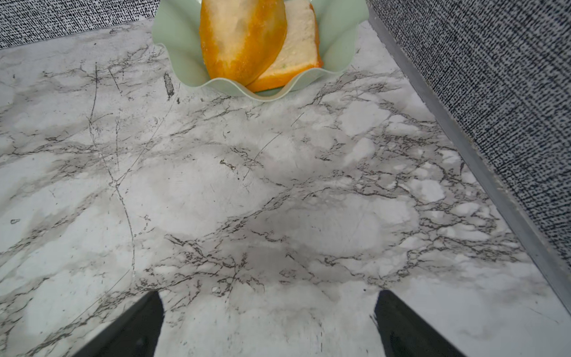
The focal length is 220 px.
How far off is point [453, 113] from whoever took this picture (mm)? 282 mm.
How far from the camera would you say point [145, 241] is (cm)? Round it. 19 cm.
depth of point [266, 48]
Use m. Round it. 0.21 m.
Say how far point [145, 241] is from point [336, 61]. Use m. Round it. 0.24 m.
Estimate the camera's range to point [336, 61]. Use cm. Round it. 22 cm.
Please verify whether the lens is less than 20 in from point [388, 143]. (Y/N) Y.
